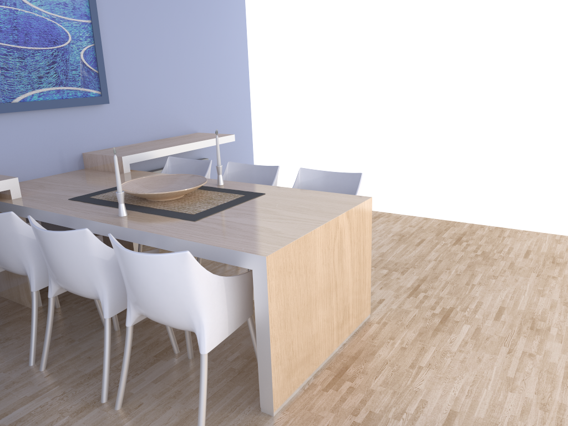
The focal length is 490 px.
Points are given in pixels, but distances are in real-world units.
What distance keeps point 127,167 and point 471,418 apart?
8.98 ft

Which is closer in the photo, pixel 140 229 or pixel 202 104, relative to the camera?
pixel 140 229

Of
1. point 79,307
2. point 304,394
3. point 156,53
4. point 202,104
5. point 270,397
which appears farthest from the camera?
point 202,104

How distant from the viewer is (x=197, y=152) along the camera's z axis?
15.9 feet

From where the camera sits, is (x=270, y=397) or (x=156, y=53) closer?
(x=270, y=397)

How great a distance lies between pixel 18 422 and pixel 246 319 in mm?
1062

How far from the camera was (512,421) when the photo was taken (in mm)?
1988

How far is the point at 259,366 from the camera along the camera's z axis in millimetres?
2032

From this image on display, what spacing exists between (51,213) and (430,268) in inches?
97.6

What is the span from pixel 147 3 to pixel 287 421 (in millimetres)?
3551

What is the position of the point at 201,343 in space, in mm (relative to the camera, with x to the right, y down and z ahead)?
(-314, 495, 1873)

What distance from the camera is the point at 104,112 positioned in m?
3.90

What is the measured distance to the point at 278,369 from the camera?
2045 millimetres

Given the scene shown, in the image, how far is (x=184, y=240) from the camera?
6.86 feet

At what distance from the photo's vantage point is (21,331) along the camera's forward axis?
2843 mm

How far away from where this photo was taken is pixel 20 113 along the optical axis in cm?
335

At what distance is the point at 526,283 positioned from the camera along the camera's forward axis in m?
3.21

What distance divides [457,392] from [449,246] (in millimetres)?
1905

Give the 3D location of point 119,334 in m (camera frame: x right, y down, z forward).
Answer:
(-0.92, 0.68, 2.77)

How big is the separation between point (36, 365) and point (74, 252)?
0.81 metres

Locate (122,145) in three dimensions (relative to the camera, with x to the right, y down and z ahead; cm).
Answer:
(-134, -56, 409)

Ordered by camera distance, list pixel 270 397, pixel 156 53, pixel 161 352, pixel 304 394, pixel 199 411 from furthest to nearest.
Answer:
pixel 156 53 > pixel 161 352 > pixel 304 394 > pixel 270 397 > pixel 199 411

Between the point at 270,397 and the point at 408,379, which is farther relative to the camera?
the point at 408,379
